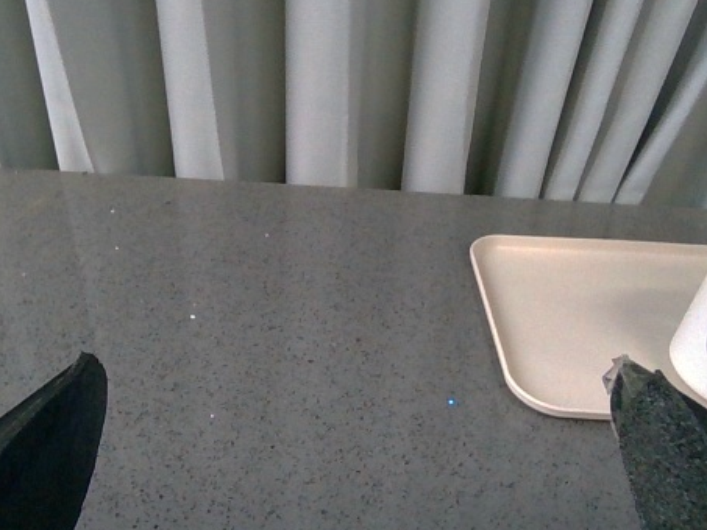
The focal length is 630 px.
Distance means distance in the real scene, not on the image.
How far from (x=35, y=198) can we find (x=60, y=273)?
164 millimetres

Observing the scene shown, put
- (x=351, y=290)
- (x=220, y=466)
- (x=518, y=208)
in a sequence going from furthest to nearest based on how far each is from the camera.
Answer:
(x=518, y=208)
(x=351, y=290)
(x=220, y=466)

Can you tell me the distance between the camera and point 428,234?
62.1 centimetres

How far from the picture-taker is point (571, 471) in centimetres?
38.7

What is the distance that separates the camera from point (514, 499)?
1.200 ft

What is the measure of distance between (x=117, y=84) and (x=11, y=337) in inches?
12.73

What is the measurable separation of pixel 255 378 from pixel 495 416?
0.163 meters

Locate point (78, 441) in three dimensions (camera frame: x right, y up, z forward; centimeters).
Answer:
(-3.9, -2.5, 8.6)

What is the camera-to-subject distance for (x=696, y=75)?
2.018ft

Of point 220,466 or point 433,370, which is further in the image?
point 433,370

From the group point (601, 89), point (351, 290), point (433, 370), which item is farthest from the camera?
point (601, 89)

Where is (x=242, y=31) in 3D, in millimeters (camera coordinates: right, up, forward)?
(-112, 236, 616)

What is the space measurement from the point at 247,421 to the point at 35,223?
1.146 ft

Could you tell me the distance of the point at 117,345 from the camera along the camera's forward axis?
45.0 centimetres

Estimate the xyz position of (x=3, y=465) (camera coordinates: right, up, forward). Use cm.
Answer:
(-4.1, -2.4, 7.0)

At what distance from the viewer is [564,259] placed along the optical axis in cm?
59.5

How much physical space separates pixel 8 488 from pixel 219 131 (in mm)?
615

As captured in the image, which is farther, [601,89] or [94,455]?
[601,89]

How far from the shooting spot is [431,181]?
0.693 meters

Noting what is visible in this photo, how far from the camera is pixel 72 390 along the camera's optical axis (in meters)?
0.085

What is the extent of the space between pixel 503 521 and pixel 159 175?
0.549m

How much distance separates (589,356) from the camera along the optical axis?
48.0cm

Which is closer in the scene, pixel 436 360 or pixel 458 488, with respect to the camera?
pixel 458 488
